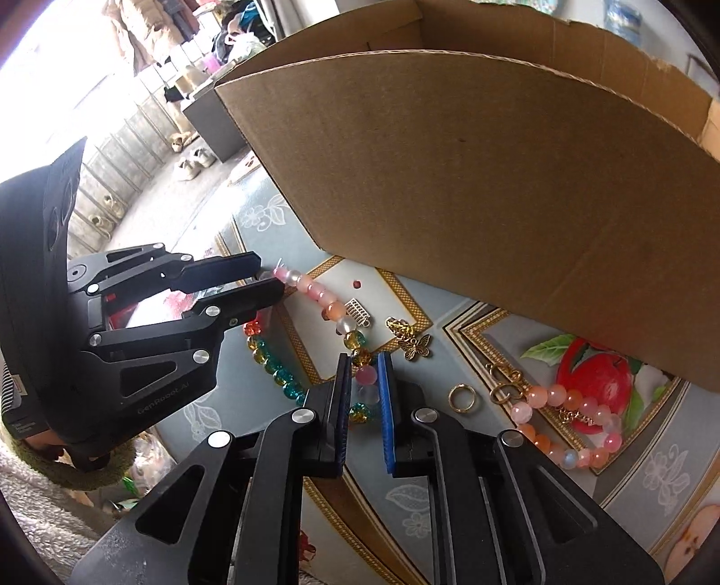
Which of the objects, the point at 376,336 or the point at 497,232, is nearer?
the point at 497,232

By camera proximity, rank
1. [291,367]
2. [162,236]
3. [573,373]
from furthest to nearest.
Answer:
1. [162,236]
2. [291,367]
3. [573,373]

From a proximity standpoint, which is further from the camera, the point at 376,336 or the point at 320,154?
the point at 376,336

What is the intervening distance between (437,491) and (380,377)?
5.4cm

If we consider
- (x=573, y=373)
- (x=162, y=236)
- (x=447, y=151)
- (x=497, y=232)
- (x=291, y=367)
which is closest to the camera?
(x=447, y=151)

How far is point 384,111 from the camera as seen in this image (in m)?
0.06

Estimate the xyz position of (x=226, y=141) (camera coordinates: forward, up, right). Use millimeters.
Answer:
(1094, 769, -709)

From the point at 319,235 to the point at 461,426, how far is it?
0.380ft

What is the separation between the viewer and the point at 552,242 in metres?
0.07

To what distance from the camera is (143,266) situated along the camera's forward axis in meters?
0.13

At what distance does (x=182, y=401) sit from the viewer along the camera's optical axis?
0.289 feet

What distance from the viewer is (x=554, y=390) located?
10.6 centimetres

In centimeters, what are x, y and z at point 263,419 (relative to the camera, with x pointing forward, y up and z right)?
(13.9, -7.2, -6.0)

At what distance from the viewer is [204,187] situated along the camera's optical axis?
1131 mm

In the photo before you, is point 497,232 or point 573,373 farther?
point 573,373

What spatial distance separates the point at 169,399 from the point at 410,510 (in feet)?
0.39

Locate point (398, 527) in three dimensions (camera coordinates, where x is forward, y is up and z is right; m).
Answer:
(0.100, -0.114, 0.015)

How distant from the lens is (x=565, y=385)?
0.11 meters

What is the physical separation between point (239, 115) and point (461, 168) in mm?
79

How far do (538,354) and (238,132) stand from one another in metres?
1.49

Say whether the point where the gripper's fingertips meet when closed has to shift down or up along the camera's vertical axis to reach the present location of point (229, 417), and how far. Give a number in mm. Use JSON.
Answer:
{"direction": "down", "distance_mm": 39}

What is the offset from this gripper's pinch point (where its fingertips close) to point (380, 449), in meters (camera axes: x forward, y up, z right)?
(-0.009, -0.039, 0.005)

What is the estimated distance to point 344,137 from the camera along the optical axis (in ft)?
0.23

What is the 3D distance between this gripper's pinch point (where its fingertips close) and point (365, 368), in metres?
0.003

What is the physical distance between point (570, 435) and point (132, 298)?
0.24 meters

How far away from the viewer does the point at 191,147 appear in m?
1.47

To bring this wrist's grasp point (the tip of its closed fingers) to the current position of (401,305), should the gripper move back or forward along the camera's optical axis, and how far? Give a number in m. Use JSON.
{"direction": "forward", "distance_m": 0.021}
